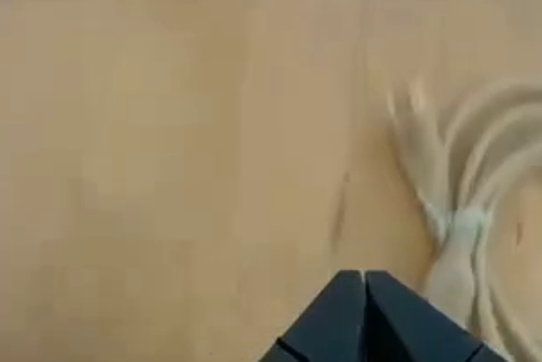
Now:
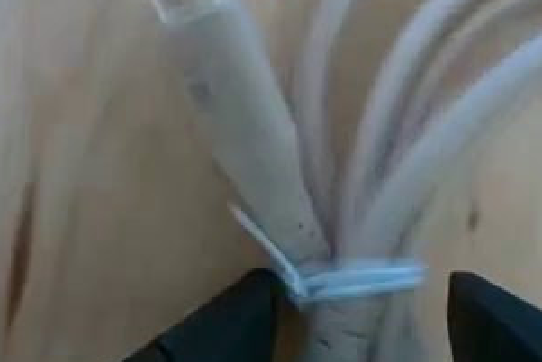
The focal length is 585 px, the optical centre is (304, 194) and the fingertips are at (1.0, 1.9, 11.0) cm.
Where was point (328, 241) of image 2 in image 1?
[453, 206]
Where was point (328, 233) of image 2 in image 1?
[453, 204]
